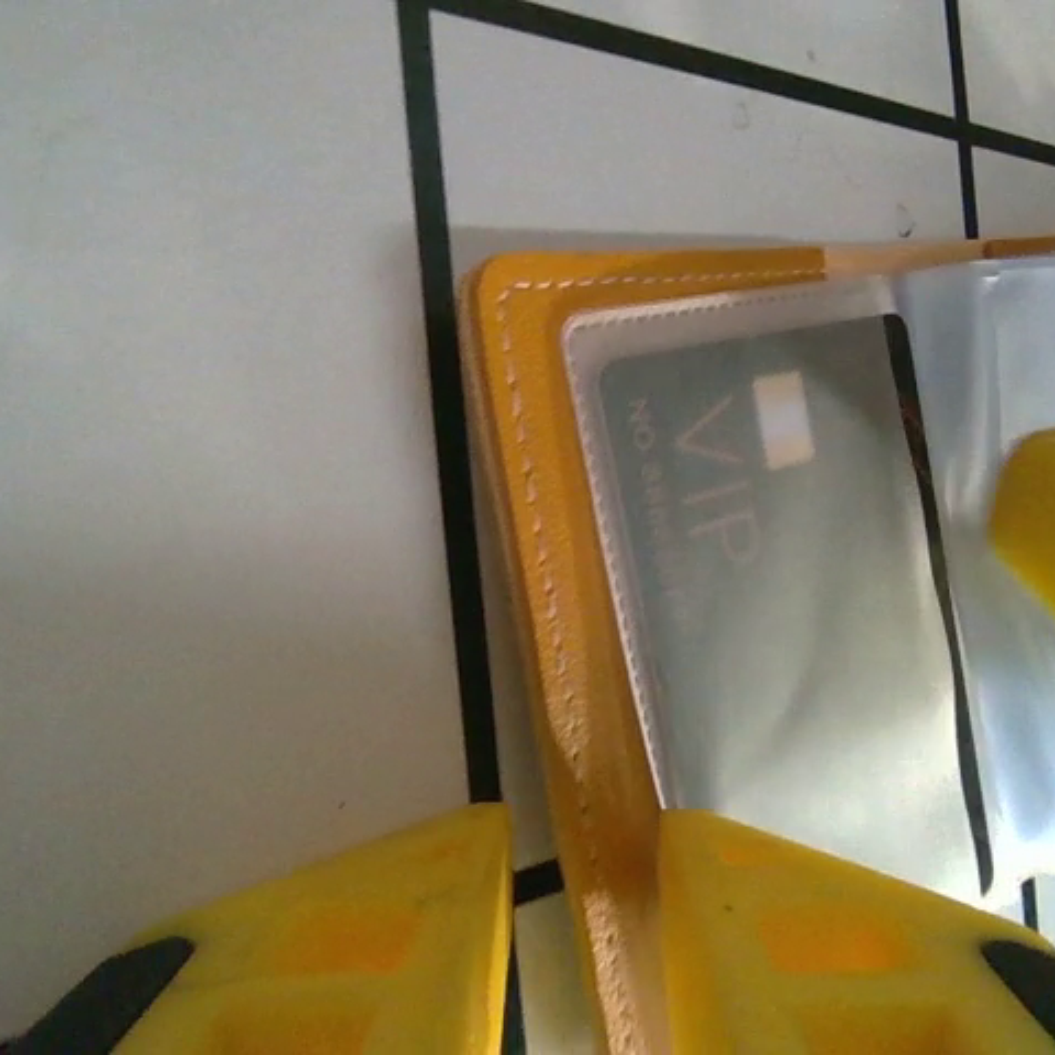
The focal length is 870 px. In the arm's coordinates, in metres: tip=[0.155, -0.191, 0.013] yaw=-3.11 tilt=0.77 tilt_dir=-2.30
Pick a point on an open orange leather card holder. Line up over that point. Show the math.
Open orange leather card holder: at (530, 550)
Going straight down, the gripper lands at: (582, 849)
Error right in the picture ≈ -0.008 m
Error up in the picture ≈ 0.031 m
Picture right, in the arm's axes = (cos(yaw), sin(yaw)) = (cos(-3.11), sin(-3.11)) = (-1.000, -0.032)
Picture up, in the arm's axes = (-sin(yaw), cos(yaw)) = (0.032, -1.000)
Move = error right × picture right + error up × picture up = -0.008 × (-1.000, -0.032) + 0.031 × (0.032, -1.000) = (0.009, -0.031) m
New position = tip + move = (0.155, -0.191) + (0.009, -0.031) = (0.164, -0.222) m
Distance to move = √(0.009² + (-0.031)²) = 0.032 m
Lined up before moving (within 0.02 m)? 0.032 ≥ 0.02, so no
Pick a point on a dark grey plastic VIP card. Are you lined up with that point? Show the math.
Dark grey plastic VIP card: at (772, 572)
Going straight down, the gripper lands at: (582, 849)
Error right in the picture ≈ 0.026 m
Error up in the picture ≈ 0.030 m
Picture right, in the arm's axes = (cos(yaw), sin(yaw)) = (cos(-3.11), sin(-3.11)) = (-1.000, -0.032)
Picture up, in the arm's axes = (-sin(yaw), cos(yaw)) = (0.032, -1.000)
Move = error right × picture right + error up × picture up = 0.026 × (-1.000, -0.032) + 0.030 × (0.032, -1.000) = (-0.025, -0.031) m
New position = tip + move = (0.155, -0.191) + (-0.025, -0.031) = (0.130, -0.222) m
Distance to move = √((-0.025)² + (-0.031)²) = 0.040 m
Lined up (within 0.02 m)? 0.040 ≥ 0.02, so no
